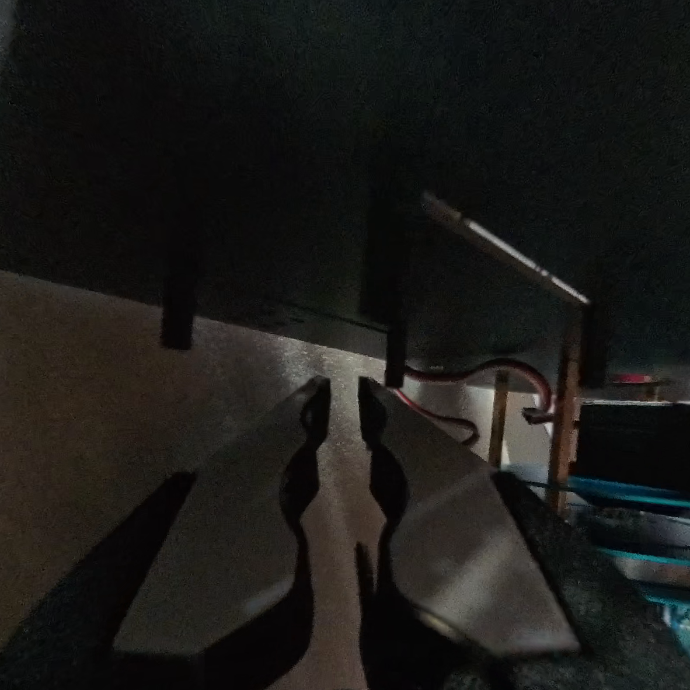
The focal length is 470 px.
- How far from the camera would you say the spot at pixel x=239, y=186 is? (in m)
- About 0.07 m.
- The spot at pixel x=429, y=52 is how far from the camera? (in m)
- About 0.05 m.
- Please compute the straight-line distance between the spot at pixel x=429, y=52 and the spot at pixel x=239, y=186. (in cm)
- About 3 cm.
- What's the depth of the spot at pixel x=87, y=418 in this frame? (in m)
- About 0.10 m.
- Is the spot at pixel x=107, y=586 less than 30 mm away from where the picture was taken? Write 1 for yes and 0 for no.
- 0
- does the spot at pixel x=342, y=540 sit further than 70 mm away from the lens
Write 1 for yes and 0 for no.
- 1
